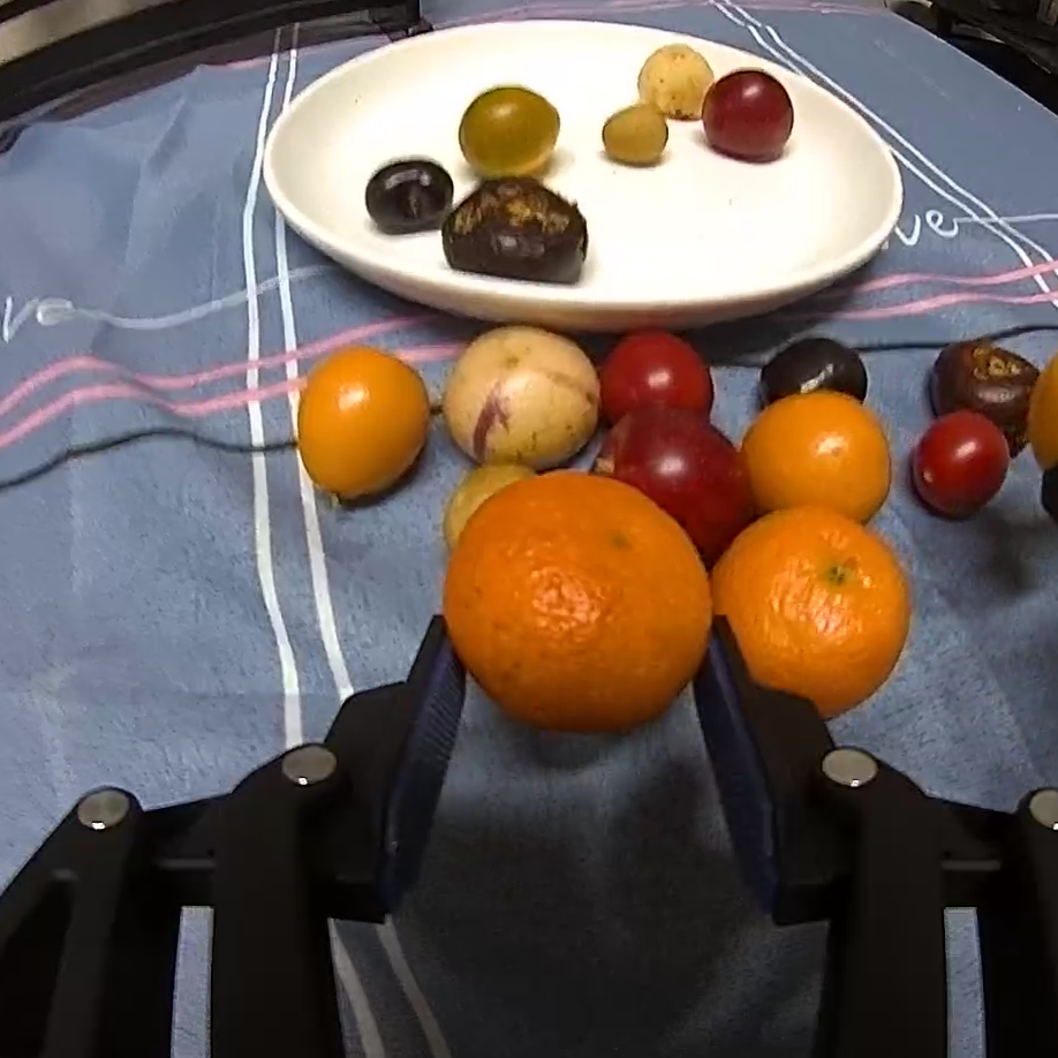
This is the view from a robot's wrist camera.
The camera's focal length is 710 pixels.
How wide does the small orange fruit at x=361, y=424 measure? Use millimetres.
About 33 millimetres
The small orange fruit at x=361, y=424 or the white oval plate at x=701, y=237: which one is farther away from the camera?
The white oval plate
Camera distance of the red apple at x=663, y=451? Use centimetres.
About 15.5 centimetres
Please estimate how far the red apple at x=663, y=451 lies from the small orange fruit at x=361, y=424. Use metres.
About 0.073 metres
